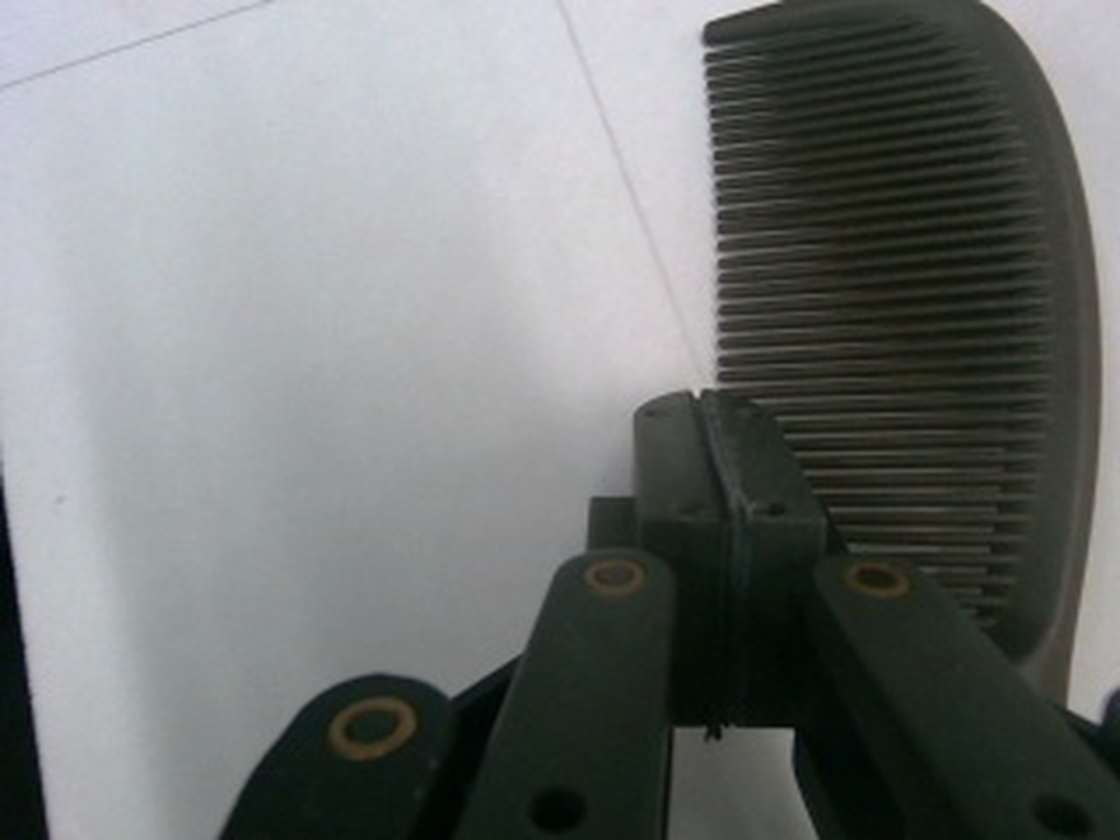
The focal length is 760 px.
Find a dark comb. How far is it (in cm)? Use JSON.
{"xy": [911, 306], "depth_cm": 9.8}
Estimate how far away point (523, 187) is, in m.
0.124
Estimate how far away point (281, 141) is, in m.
0.128
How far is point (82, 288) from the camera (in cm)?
12.4
